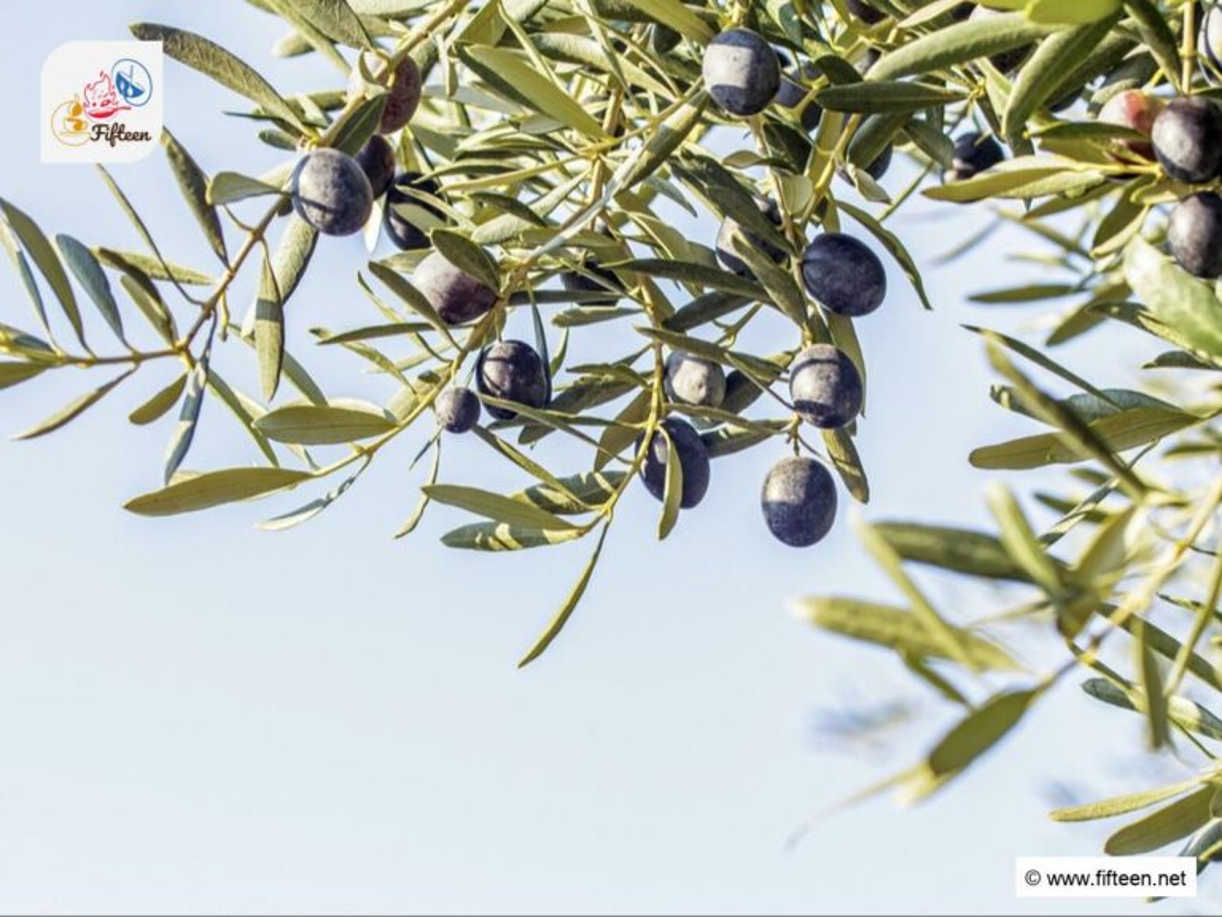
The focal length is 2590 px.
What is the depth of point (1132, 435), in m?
0.815
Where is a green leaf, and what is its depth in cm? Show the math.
Pixel: (898, 631)
Endpoints: (796, 605), (1017, 664)
Span in pixels = √((1017 - 796)² + (664 - 605)²) = 229 px
Physical span ≈ 5.2 cm
Distance from the camera = focal length × physical span / span in pixels = 2590 × 5.2 / 229 = 58.8 cm
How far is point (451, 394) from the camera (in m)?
0.865
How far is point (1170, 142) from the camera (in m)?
0.749
